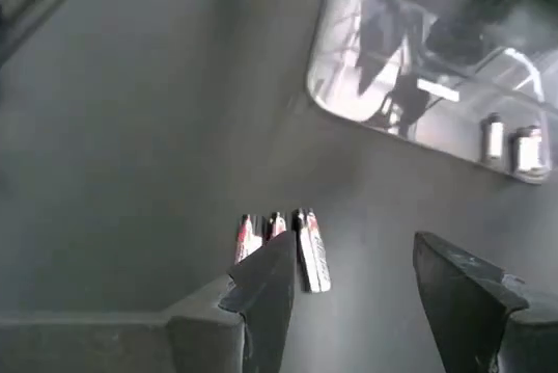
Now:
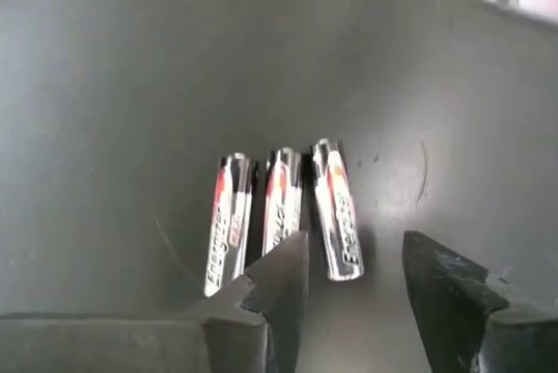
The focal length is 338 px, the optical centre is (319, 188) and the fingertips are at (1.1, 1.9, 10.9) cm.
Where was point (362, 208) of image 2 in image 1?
[329, 249]
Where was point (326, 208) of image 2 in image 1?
[307, 246]
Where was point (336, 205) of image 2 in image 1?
[316, 241]
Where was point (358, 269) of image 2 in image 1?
[330, 285]
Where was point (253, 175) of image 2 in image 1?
[264, 225]
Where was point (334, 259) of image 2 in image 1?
[316, 274]
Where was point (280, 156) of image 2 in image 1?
[279, 214]
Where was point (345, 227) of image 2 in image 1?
[319, 257]
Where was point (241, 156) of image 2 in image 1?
[255, 214]
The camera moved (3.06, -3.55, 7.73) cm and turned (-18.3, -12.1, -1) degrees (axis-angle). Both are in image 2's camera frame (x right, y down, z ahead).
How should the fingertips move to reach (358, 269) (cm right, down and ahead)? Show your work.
In image 1: (330, 285)
Lens distortion: small
Corrected for the turn = (330, 285) rotated by (18.3, 12.1, 1) degrees = (401, 176)
Disparity in y = 176 - 269 = -93 px
Pixels from centre = 176 - 188 = -12 px
Depth = (focal length × move down - pixels from centre × move ahead) / disparity = (338 × (-3.55) - (-12) × 7.73) / (-93) = (-1199.9 - (-92.76)) / (-93) = -1107.14 / (-93) = 11.9 cm
Right of the camera = (x - centre x) × depth / focal length = (358 - 319) × 11.9 / 338 = 1.4 cm
Down from the camera = (y - centre y) × depth / focal length = (269 - 188) × 11.9 / 338 = 2.9 cm
From the fingertips = (right, down, depth) - fingertips = (1.4, 2.9, 11.9) - (1.1, 1.9, 10.9) = (0.3, 1.0, 1.0) cm
Is that point where the fingertips would close? maybe
